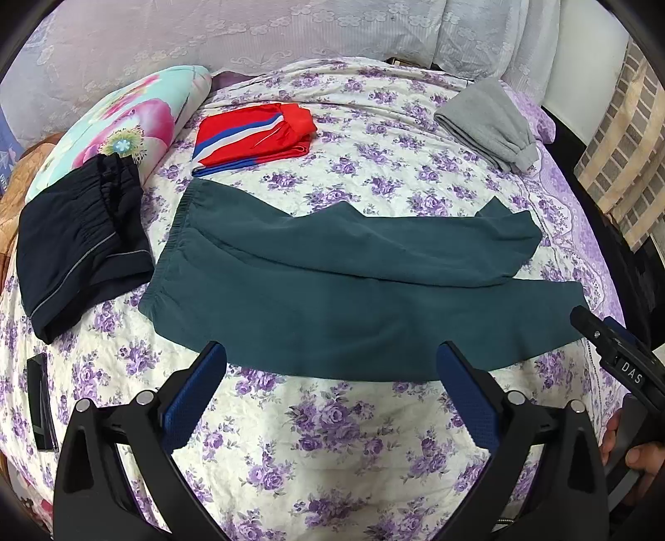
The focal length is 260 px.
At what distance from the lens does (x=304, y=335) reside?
25.4cm

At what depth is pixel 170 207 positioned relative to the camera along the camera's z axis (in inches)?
13.24

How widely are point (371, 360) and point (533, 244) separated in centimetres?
33.3

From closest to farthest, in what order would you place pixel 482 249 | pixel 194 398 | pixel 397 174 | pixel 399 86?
pixel 194 398, pixel 482 249, pixel 397 174, pixel 399 86

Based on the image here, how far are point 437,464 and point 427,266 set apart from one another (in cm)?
23.4

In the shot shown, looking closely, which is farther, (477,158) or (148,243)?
(477,158)

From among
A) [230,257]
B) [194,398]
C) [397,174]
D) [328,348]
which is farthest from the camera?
[397,174]

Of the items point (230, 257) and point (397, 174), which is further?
point (397, 174)

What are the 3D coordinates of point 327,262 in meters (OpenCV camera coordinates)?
(-0.004, -0.013, 0.286)

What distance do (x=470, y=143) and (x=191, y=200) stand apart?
59.7 cm

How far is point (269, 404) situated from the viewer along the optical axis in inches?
8.70

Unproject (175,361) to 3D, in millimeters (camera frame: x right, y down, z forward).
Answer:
(-174, 97, 236)

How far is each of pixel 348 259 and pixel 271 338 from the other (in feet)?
0.40

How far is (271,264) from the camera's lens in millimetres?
288

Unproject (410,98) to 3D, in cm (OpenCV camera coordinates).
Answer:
(19.1, -41.7, 47.8)

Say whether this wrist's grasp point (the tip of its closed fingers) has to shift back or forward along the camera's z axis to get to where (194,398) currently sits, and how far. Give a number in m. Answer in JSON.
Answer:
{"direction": "back", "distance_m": 0.056}

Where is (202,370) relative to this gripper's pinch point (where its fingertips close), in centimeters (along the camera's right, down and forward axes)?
(-4.9, 0.2, -4.7)

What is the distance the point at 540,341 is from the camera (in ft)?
0.86

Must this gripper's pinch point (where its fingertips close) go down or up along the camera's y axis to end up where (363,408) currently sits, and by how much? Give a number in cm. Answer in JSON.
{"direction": "down", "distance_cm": 9.6}

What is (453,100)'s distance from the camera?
45.5 centimetres

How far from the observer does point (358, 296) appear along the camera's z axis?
0.904 feet

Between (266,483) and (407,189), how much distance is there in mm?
440

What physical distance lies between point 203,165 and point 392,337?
1.308 feet

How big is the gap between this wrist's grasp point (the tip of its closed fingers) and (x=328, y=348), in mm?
124

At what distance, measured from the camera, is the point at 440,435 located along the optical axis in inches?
8.14

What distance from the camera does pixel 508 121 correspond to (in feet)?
1.40

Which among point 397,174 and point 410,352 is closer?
point 410,352
